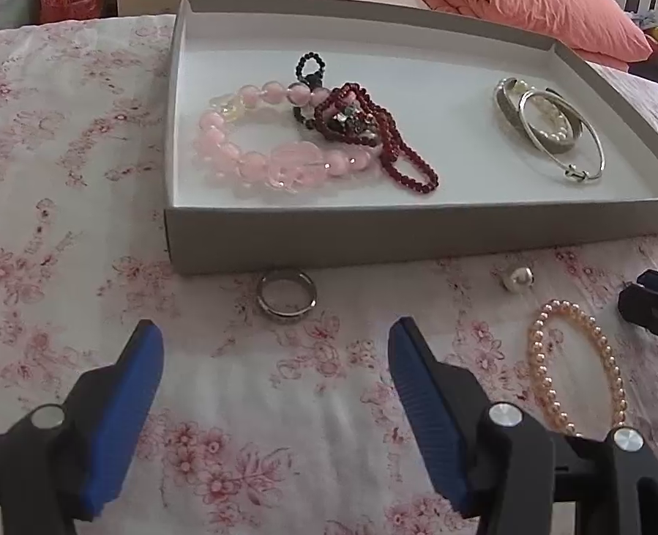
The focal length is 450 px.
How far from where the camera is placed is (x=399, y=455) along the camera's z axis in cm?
13.6

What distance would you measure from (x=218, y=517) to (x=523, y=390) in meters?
0.117

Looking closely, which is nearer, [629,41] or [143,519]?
[143,519]

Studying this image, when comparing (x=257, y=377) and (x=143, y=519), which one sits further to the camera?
(x=257, y=377)

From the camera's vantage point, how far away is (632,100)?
0.386 metres

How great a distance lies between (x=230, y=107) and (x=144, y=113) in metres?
0.049

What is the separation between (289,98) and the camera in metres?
0.228

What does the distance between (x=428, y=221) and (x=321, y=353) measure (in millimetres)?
61

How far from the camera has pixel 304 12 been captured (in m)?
0.283

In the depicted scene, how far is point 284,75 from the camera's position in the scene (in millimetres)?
259

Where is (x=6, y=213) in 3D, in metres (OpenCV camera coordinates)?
(-0.141, -0.020, 0.160)

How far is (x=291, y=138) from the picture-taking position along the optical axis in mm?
220

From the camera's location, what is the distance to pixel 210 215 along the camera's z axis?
0.454ft

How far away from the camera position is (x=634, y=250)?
0.735 ft

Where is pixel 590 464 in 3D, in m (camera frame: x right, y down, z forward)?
(0.053, 0.040, 0.073)

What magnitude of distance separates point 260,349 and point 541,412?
0.357 ft

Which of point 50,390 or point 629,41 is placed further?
point 629,41

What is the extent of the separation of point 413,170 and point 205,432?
0.158 metres

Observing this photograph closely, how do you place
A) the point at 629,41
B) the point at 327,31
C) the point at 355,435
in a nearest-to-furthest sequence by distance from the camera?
the point at 355,435 → the point at 327,31 → the point at 629,41

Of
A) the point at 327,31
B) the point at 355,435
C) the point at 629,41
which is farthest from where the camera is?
the point at 629,41

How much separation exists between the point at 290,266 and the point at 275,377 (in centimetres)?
4.4

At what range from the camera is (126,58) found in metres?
0.251

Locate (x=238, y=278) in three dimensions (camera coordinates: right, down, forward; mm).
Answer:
(-34, 4, 166)
